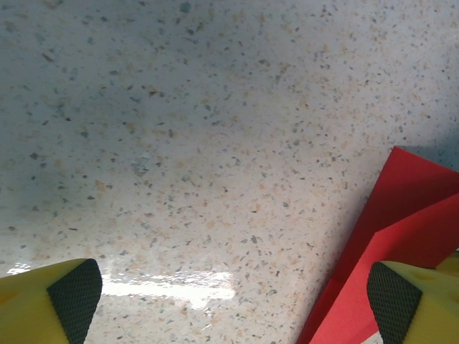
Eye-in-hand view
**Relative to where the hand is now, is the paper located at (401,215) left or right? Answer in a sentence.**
The side of the gripper that the paper located at (401,215) is on is the right.

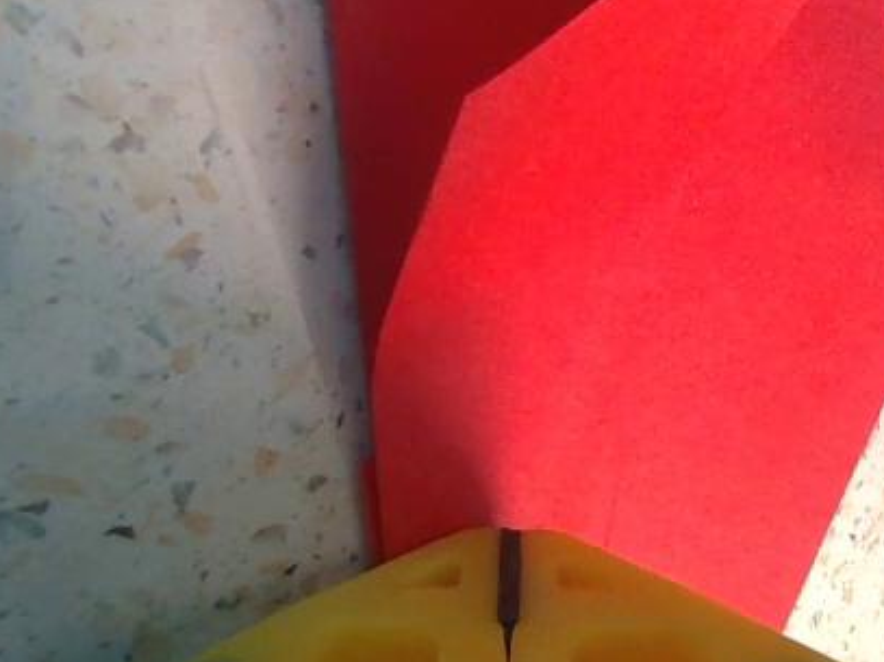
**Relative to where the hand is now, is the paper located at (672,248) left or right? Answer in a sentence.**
The side of the gripper that the paper located at (672,248) is on is the right.

